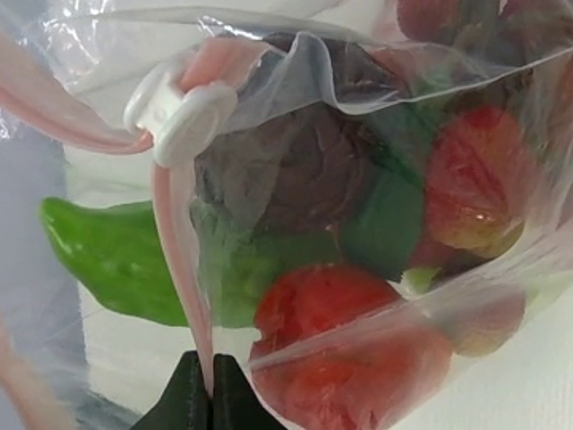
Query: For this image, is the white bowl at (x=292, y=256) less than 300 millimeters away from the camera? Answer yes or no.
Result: No white bowl in view, so I can't say.
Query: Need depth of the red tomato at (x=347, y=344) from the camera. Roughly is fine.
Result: ~194 millimeters
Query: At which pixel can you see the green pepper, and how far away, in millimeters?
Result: (x=109, y=257), 200 millimeters
